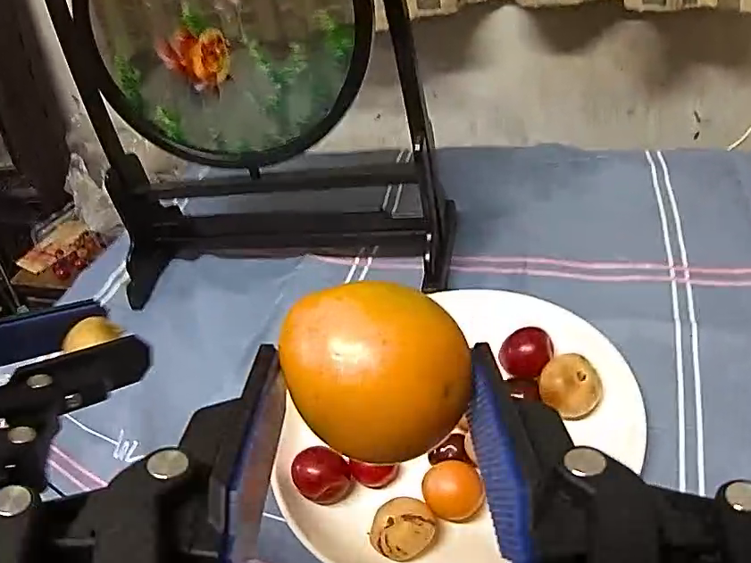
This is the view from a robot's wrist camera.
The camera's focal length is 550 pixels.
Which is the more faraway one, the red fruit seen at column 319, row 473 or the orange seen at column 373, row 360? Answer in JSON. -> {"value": "red fruit"}
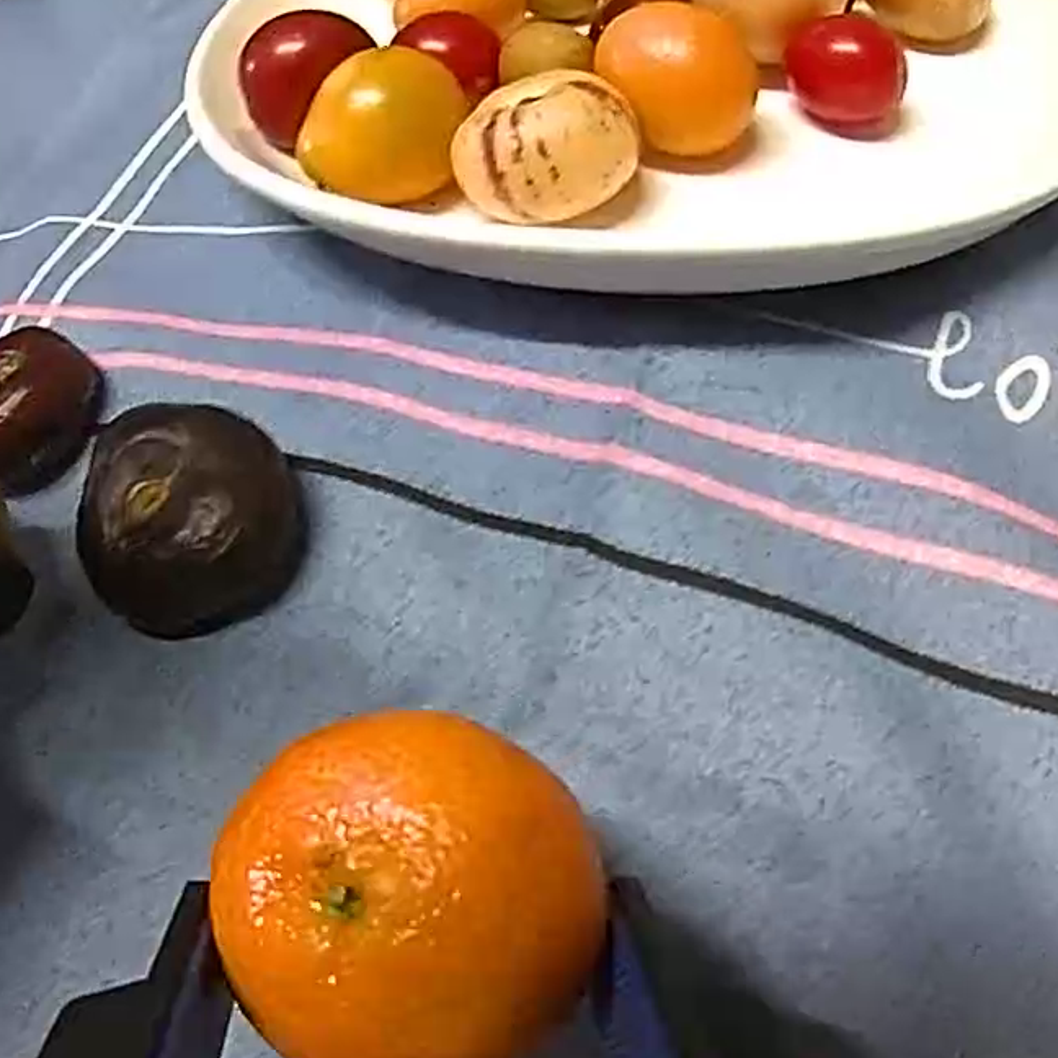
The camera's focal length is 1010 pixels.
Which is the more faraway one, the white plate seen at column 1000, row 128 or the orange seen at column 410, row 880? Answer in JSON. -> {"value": "white plate"}
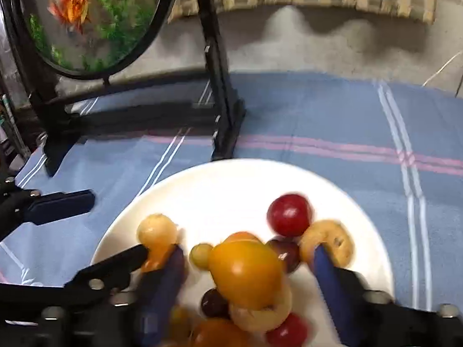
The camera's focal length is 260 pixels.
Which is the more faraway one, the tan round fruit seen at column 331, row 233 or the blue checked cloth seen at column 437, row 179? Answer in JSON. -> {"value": "blue checked cloth"}
